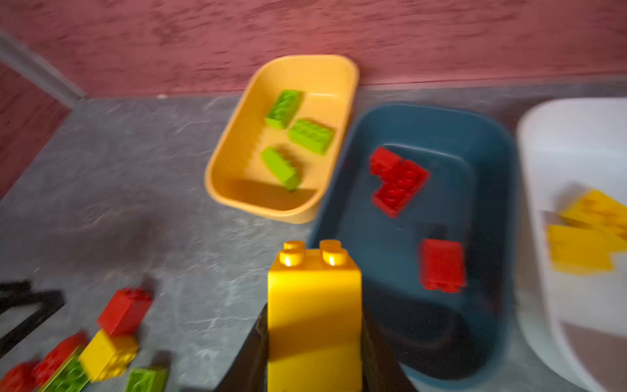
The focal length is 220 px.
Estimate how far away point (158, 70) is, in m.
0.476
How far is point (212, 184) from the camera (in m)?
0.278
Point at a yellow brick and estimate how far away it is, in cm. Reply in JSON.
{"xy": [314, 278], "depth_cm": 7.4}
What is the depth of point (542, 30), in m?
0.283
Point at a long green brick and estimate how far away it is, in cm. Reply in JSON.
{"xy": [275, 162], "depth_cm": 30.7}
